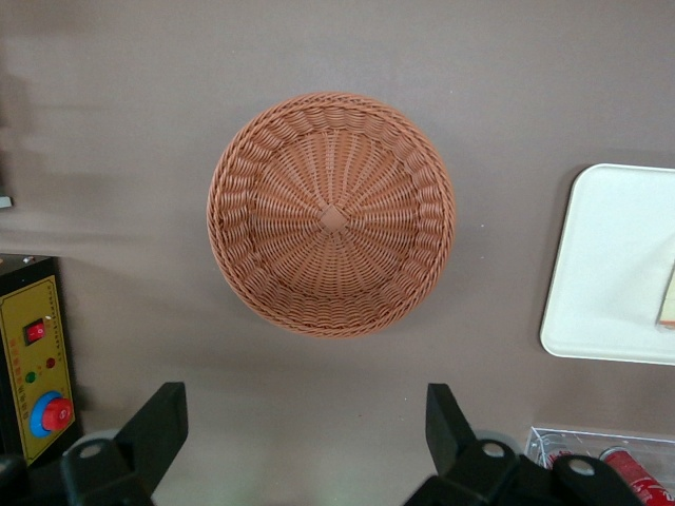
(1) Which one's further back, the point at x=378, y=479 or the point at x=435, y=156? Reply in plain English.
Solution: The point at x=378, y=479 sits farther back.
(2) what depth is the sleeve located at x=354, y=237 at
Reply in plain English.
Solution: I can't answer that: there isn't a sleeve in the photo.
(3) Can you tell how far the point at x=487, y=248 is from the camera? Reply in plain English.
Solution: Close to 54.0 centimeters.
(4) At which pixel can you see any tray, and how far away, in cm?
Solution: x=611, y=264, 53.8 centimeters
